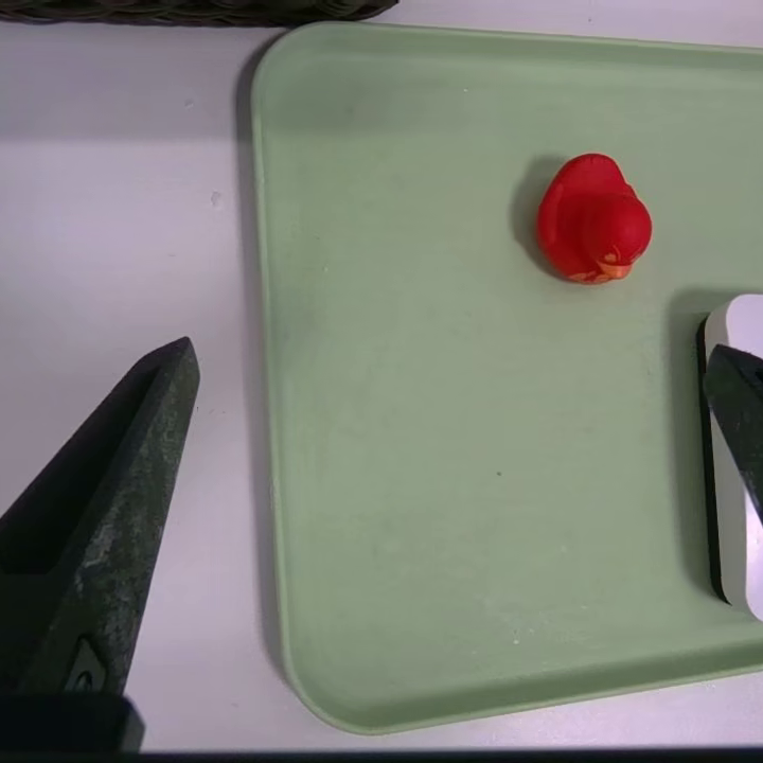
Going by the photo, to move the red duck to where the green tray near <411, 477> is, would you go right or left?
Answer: Left.
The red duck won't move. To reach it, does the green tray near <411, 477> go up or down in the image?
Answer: Up.
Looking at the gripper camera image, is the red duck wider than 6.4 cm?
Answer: No.
